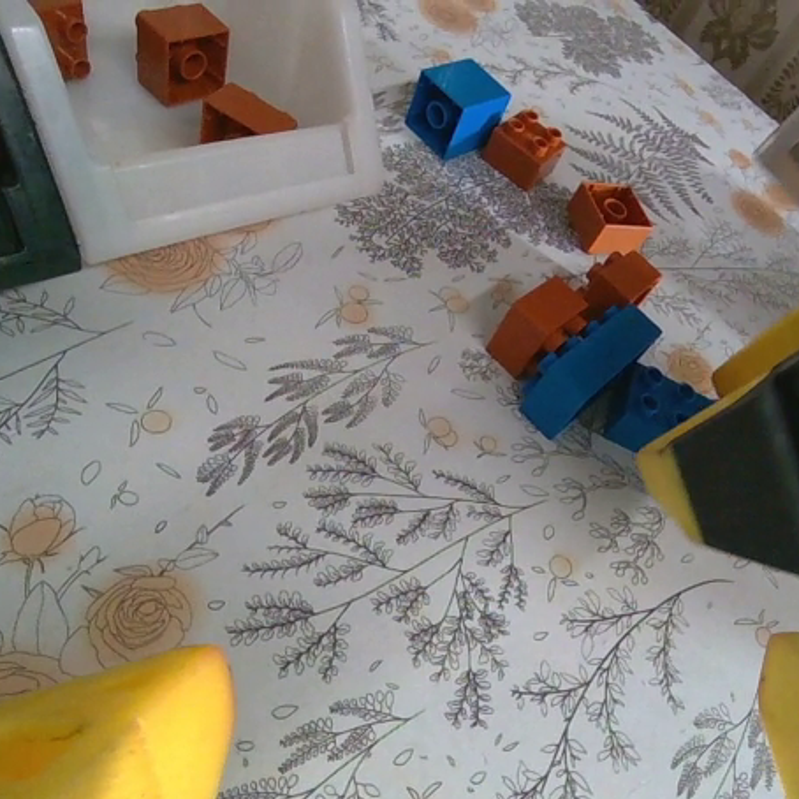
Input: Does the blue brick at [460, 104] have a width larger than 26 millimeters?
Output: Yep.
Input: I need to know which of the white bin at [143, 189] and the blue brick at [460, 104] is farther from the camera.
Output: The blue brick.
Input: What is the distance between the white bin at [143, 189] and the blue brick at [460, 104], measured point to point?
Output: Approx. 16.9 centimeters.
